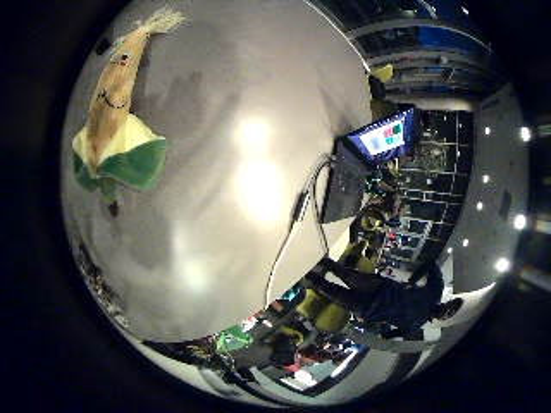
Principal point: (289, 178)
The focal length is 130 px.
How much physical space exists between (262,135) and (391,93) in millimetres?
5142

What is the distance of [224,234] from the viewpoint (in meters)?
0.172

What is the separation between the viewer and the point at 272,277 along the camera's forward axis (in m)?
0.234

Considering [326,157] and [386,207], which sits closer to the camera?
[326,157]

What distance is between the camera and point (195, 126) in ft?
0.445

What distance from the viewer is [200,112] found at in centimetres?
13.7

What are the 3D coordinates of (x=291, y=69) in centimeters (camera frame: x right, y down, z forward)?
(0.1, -22.4, 23.4)

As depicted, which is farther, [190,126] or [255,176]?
[255,176]

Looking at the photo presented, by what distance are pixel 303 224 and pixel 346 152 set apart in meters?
0.264

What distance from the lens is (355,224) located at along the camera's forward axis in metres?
2.199

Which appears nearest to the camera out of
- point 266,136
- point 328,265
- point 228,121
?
point 228,121

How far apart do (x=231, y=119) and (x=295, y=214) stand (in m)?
0.218

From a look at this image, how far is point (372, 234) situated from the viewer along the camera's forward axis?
2858mm

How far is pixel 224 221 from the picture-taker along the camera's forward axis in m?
0.171

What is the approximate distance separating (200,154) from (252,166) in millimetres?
79

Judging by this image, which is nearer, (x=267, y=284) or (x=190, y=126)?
(x=190, y=126)

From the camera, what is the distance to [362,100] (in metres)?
0.570

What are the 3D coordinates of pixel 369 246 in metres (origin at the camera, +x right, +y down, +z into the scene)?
(2.134, 2.042, 2.874)

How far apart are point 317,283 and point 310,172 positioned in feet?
4.227

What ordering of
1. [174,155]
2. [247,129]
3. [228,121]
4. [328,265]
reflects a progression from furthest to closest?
1. [328,265]
2. [247,129]
3. [228,121]
4. [174,155]

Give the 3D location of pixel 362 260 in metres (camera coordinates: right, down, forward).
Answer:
(1.283, 1.596, 1.846)

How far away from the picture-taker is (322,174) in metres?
0.339

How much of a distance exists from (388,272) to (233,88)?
18.032 ft
